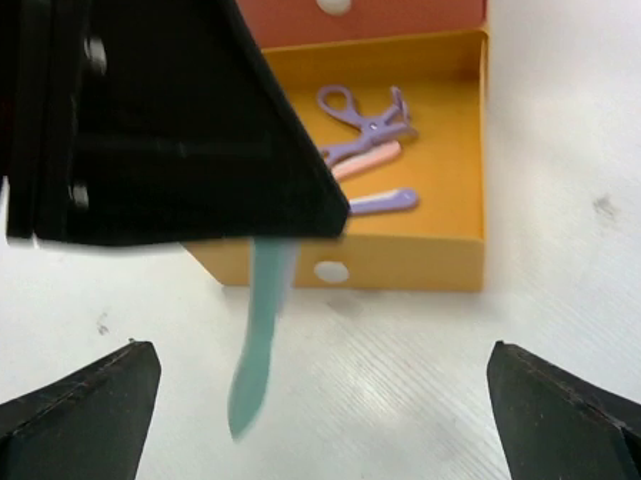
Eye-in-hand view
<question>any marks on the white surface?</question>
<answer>Yes, there are a few small greyish smudges on it.</answer>
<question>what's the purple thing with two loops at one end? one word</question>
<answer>Scissors</answer>
<question>Tell me the distance from the viewpoint to the open orange drawer near (438, 262). Spell it out.</question>
<answer>Three hundred twenty-four millimetres</answer>
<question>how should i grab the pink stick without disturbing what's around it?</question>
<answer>Pinch its free end, lift straight up</answer>
